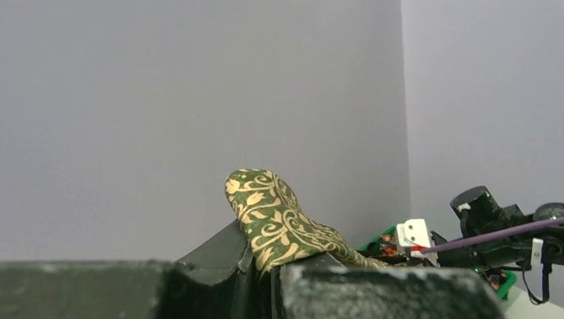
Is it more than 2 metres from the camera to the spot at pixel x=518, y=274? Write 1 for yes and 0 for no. 0
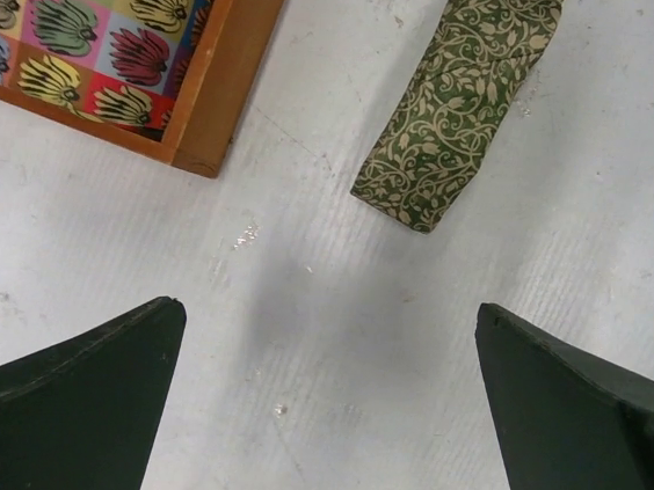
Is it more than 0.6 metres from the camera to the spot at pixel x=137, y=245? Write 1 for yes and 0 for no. 0
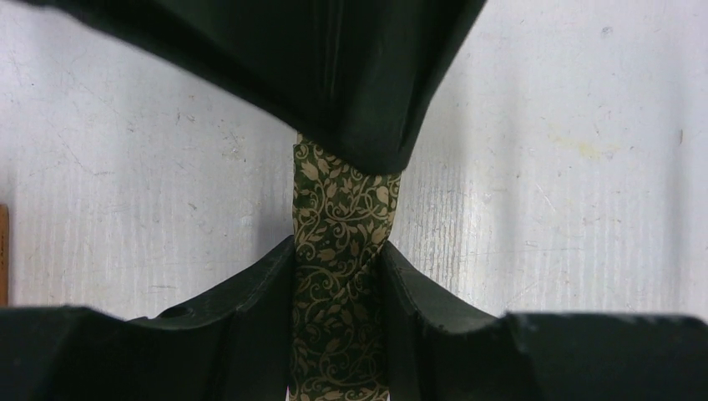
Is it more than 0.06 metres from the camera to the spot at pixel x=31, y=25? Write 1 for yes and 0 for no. 1
